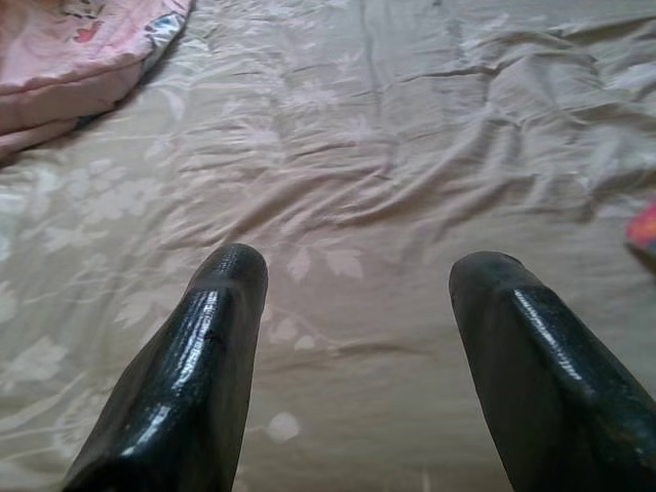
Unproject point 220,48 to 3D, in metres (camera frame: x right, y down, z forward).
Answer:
(-0.193, -0.351, 0.726)

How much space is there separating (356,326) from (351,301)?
0.080 ft

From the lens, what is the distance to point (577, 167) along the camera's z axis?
1.370 ft

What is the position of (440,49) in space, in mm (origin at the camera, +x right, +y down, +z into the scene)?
(170, -297, 617)

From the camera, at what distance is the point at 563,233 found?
36.8cm

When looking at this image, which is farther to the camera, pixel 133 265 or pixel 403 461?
pixel 133 265

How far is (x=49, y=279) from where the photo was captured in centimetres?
40.7

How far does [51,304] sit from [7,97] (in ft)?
1.125

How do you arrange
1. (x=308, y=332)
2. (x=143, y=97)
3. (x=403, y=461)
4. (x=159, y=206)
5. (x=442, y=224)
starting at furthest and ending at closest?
(x=143, y=97) > (x=159, y=206) > (x=442, y=224) > (x=308, y=332) > (x=403, y=461)

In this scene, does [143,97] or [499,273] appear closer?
[499,273]

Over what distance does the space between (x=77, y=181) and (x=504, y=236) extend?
0.498 metres

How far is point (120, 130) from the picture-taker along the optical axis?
576 millimetres

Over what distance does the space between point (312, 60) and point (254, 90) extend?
0.115m

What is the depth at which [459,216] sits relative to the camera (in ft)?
1.302

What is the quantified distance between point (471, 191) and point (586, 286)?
0.139 metres

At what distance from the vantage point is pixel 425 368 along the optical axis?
303 millimetres

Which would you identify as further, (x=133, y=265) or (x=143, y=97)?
(x=143, y=97)

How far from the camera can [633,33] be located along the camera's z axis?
57.8 cm

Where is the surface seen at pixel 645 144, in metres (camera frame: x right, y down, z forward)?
(0.333, -0.107, 0.426)

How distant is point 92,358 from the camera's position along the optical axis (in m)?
0.344

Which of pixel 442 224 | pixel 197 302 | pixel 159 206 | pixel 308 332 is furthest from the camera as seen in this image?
pixel 159 206

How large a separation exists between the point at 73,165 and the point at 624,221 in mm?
628

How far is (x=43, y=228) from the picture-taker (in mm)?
458
